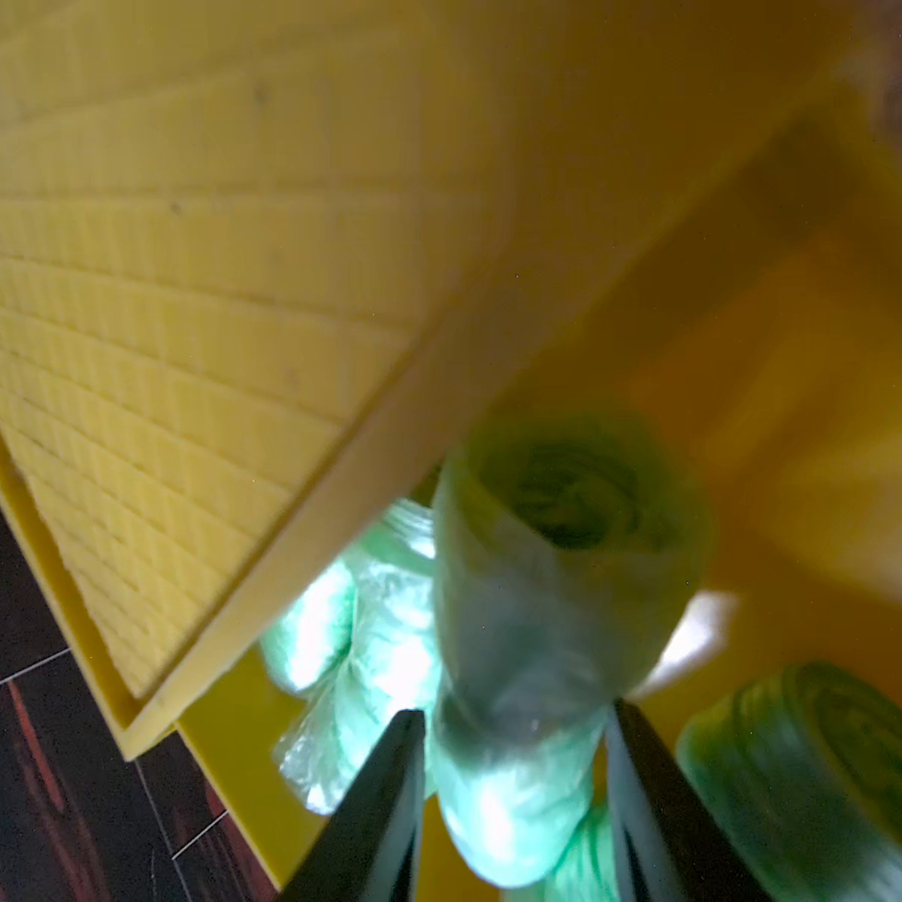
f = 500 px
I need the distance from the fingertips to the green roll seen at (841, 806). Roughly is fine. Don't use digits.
fifty-three millimetres

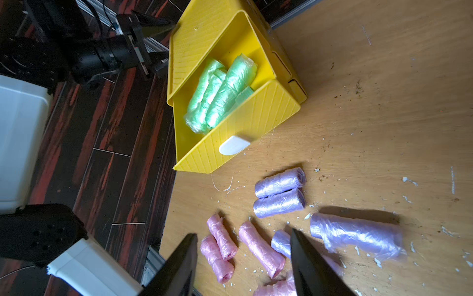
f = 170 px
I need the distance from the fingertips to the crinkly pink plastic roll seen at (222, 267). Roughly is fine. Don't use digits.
three hundred thirty-nine millimetres

